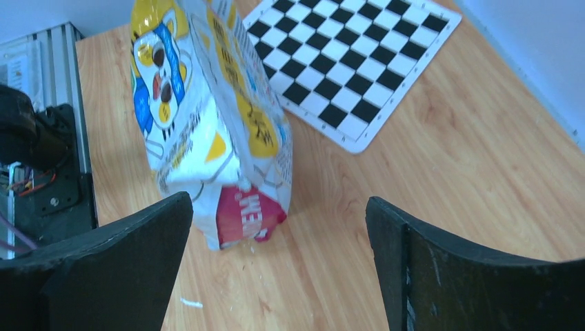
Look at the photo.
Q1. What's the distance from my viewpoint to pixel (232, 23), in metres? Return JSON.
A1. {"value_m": 0.31}

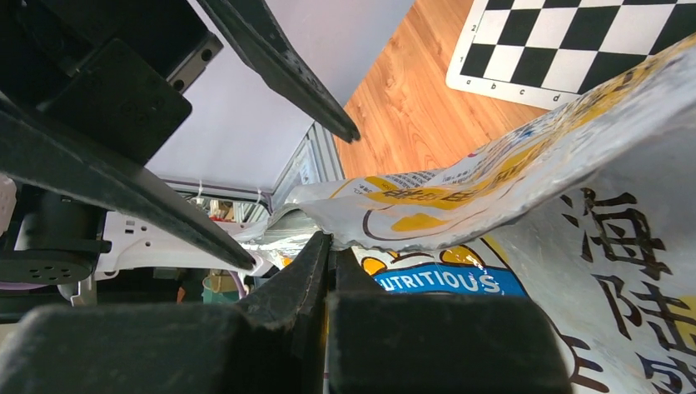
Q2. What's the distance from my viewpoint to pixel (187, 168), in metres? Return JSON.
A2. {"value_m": 0.78}

